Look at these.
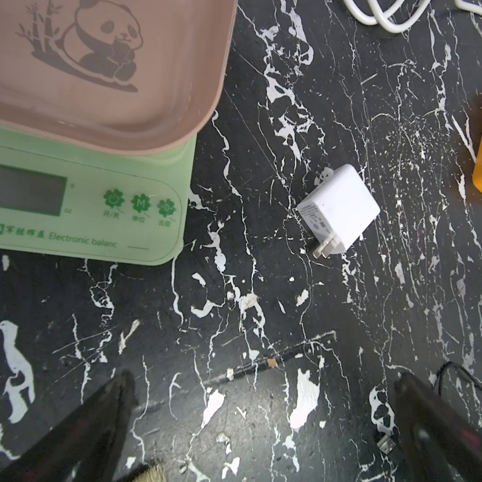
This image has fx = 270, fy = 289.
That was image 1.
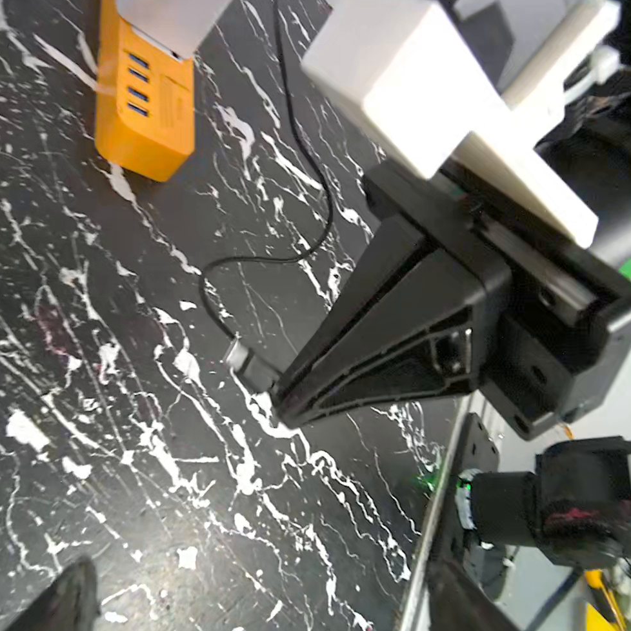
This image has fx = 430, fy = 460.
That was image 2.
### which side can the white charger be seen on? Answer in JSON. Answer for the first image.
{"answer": "right"}

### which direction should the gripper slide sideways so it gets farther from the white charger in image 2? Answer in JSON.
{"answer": "right"}

